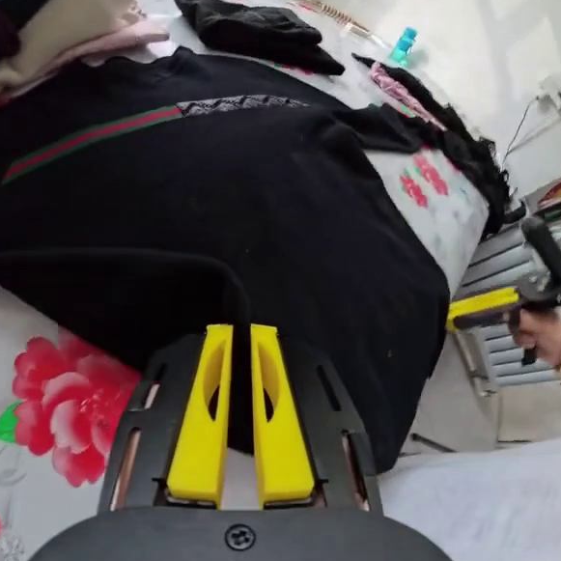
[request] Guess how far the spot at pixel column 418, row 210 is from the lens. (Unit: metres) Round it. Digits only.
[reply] 0.53
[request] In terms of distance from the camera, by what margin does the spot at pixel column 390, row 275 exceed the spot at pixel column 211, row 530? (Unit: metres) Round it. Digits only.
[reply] 0.32
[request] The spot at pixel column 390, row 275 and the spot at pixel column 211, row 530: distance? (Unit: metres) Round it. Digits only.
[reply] 0.36
